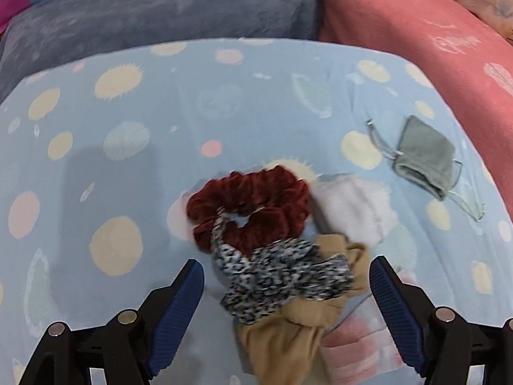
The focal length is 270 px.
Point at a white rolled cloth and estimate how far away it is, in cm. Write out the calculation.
Pixel: (353, 205)
Edge pixels: (310, 185), (394, 227)
Span in pixels = √((394 − 310)² + (227 − 185)²) = 94 px
True span ≈ 7.5 cm
Depth = focal length × true span / span in pixels = 270 × 7.5 / 94 = 21.5 cm
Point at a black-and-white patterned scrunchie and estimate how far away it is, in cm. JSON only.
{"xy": [280, 276], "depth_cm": 14.7}
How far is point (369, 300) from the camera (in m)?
0.195
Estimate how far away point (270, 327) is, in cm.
15.6
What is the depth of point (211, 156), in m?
0.231
